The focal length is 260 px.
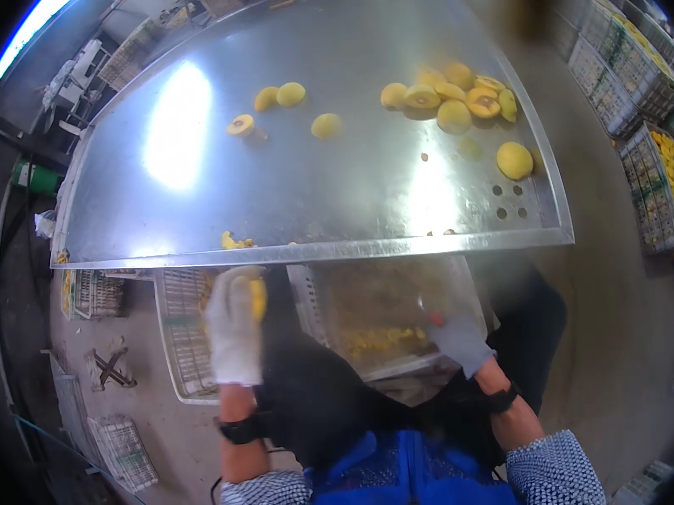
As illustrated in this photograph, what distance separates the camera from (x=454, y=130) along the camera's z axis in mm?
385

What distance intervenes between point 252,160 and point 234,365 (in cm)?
39.5

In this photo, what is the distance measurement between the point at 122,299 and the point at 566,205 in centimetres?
185.5

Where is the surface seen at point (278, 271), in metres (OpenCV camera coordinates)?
(-0.127, 0.042, 0.547)

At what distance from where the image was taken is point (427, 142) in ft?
1.32

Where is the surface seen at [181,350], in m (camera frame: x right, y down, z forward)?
(-0.506, 0.317, 0.682)

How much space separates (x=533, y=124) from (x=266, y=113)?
1.805 feet

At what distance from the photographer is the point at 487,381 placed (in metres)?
0.28

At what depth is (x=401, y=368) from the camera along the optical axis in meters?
0.46

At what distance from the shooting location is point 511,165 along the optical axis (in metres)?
0.33

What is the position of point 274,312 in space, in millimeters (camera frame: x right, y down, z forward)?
(-127, 122, 501)

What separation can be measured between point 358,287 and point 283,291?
10.07 inches

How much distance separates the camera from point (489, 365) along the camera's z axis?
0.964 feet

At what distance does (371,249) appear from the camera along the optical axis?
337 millimetres

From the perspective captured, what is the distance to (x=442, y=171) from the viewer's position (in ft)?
1.27

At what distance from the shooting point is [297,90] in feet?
1.58
